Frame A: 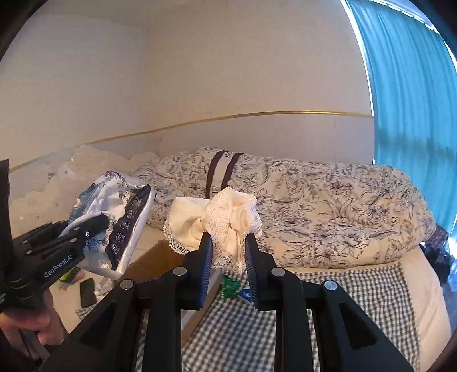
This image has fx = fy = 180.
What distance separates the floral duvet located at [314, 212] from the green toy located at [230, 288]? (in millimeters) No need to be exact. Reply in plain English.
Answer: roughly 447 millimetres
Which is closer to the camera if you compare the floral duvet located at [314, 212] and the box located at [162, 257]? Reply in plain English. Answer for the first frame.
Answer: The closer one is the box.
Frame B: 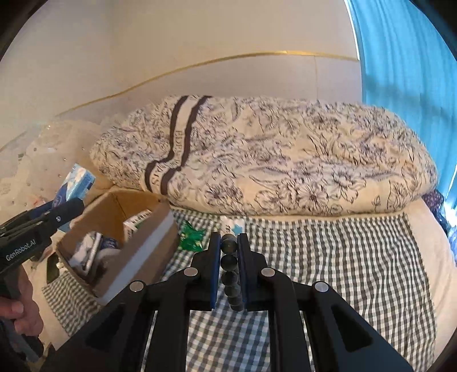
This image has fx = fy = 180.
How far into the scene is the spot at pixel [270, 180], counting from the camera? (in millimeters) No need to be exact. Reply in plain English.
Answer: The spot at pixel [270, 180] sits about 466 millimetres away.
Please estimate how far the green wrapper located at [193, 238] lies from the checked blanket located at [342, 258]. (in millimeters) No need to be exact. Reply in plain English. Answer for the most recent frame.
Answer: 357 millimetres or so.
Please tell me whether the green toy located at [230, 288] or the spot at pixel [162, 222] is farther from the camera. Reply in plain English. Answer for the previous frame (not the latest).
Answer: The spot at pixel [162, 222] is further.
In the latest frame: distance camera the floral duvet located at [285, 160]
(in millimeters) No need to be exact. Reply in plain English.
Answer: Maybe 533 millimetres.
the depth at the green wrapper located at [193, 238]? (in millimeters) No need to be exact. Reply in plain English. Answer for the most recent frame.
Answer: Close to 425 millimetres.
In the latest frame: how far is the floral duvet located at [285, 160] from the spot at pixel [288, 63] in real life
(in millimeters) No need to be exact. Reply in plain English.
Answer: Straight line: 775 millimetres.
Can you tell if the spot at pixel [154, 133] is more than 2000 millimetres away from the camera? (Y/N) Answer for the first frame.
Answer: N
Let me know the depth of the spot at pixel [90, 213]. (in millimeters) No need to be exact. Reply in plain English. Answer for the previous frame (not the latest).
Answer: Depth: 149 millimetres.
